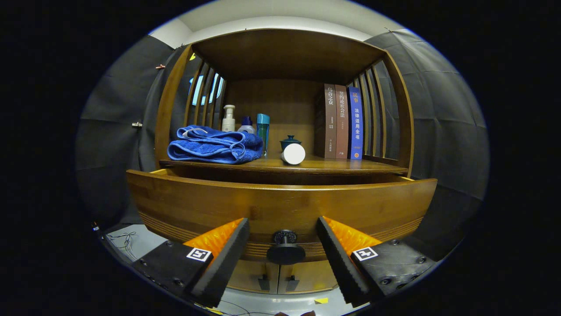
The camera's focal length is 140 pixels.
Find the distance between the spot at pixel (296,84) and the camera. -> 516 mm
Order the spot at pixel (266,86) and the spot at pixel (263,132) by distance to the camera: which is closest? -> the spot at pixel (263,132)
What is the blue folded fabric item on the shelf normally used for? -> Drying things
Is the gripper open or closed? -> Open
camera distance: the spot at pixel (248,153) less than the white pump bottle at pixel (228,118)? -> yes
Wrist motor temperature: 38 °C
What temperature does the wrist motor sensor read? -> 38 °C
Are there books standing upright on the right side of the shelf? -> Yes, there are books standing upright on the right side of the shelf.
